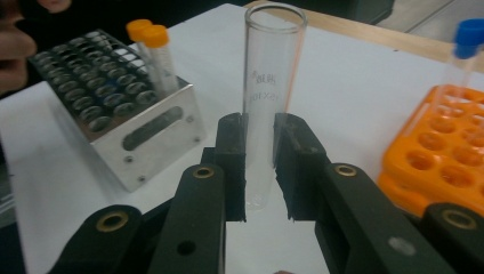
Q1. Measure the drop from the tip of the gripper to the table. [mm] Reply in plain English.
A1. The tips are 115 millimetres up.

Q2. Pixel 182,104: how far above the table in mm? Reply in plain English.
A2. Its height is 57 millimetres.

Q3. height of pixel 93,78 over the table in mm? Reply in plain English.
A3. It's 74 millimetres up.

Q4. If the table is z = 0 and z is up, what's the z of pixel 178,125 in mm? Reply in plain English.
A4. Its height is 38 millimetres.

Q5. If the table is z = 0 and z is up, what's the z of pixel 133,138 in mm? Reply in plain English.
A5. Its height is 48 millimetres.

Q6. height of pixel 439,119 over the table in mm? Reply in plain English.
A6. Its height is 50 millimetres.

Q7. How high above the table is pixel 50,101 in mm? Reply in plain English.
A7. Its height is 0 millimetres.

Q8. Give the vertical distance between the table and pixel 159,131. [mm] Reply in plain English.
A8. It's 41 millimetres up.

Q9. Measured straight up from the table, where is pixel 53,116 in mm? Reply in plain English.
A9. Its height is 0 millimetres.

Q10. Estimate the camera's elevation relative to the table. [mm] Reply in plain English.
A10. It's 203 millimetres up.

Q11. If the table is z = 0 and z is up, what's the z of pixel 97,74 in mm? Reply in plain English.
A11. Its height is 74 millimetres.

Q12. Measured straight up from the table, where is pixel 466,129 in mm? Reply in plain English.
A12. It's 50 millimetres up.

